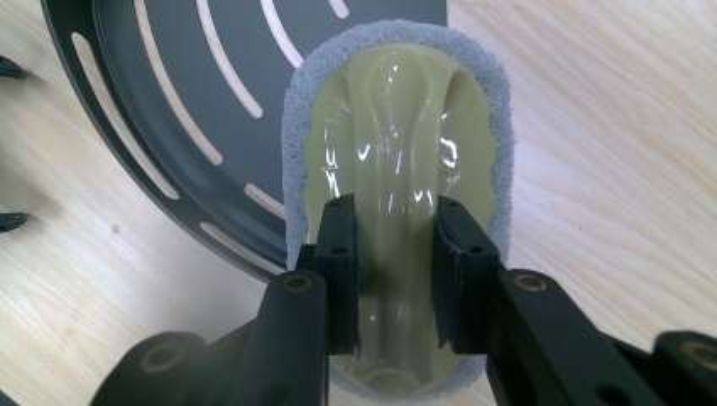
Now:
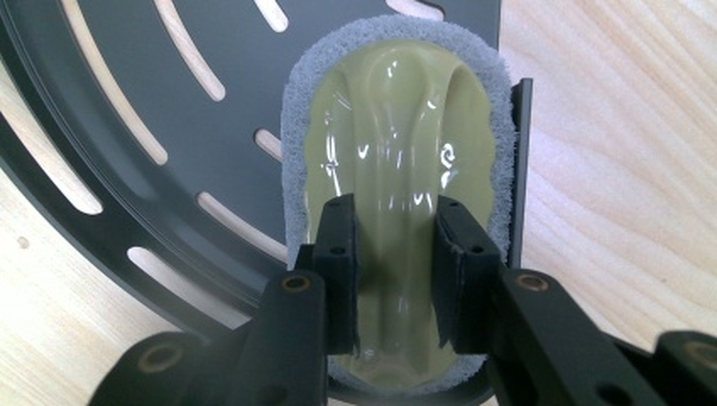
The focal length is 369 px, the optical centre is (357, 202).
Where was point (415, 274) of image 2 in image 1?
moved
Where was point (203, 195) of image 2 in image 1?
[248, 185]
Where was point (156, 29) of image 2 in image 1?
[213, 71]
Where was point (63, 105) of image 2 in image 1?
[147, 127]
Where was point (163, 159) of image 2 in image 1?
[218, 162]
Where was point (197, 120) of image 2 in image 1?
[242, 133]
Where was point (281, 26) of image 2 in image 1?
[300, 64]
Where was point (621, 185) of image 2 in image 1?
[545, 160]
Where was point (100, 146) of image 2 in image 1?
[173, 155]
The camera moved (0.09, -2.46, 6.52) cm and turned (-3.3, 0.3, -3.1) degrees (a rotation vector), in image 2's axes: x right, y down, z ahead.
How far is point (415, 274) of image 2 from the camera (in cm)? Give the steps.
Match in image 1: it moved, so can't triangulate
Estimated depth ~ 9.3 cm
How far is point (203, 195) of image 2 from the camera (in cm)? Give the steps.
Match in image 1: (248, 185)
Lens distortion: small
With the camera's turn undone = (248, 185) rotated by (3.3, -0.3, 3.1) degrees = (247, 158)
Parallax in x = 247 - 203 = 44 px
Pixels from centre = 247 - 357 = -110 px
Depth = (focal length * move right - pixels from centre * move ahead) / parallax = (369 * 0.09 - (-110) * 6.52) / 44 = (33.21 - (-717.2)) / 44 = 750.41 / 44 = 17.1 cm
